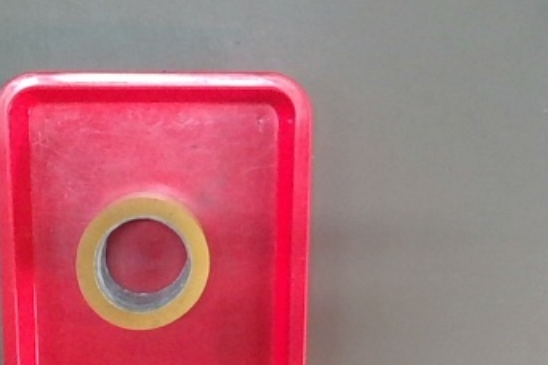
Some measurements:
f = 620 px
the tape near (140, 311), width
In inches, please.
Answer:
4.3
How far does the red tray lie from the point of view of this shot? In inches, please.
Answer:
21.8
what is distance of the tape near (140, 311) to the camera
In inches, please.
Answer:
20.5
